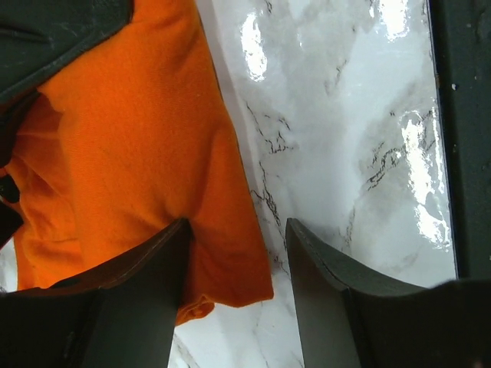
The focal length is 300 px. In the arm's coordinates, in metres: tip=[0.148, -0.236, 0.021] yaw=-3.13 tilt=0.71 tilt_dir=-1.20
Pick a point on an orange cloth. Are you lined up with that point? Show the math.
Orange cloth: at (125, 151)
Going straight down, the gripper lands at: (234, 225)
Gap right in the image ~ -0.049 m
Gap up in the image ~ 0.038 m
Image right, in the arm's axes = (cos(yaw), sin(yaw)) = (cos(-3.13), sin(-3.13)) = (-1.000, -0.012)
Image up, in the arm's axes = (-sin(yaw), cos(yaw)) = (0.012, -1.000)
Move = gap right * image right + gap up * image up = -0.049 * (-1.000, -0.012) + 0.038 * (0.012, -1.000) = (0.049, -0.037) m
Target = tip + move = (0.148, -0.236) + (0.049, -0.037) = (0.197, -0.273) m
Distance to move = sqrt(0.049**2 + (-0.037)**2) = 0.061 m
Lined up (within 0.02 m)? 0.061 >= 0.02, so no
